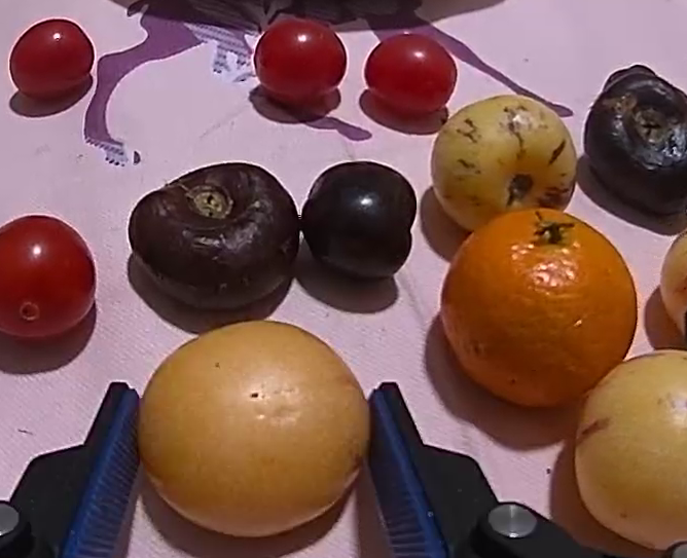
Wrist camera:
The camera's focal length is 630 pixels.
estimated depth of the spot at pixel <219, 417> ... 10.4cm
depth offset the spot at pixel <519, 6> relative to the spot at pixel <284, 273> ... 13.2cm
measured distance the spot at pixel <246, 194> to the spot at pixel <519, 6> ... 20.7cm
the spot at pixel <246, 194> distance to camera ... 15.5cm
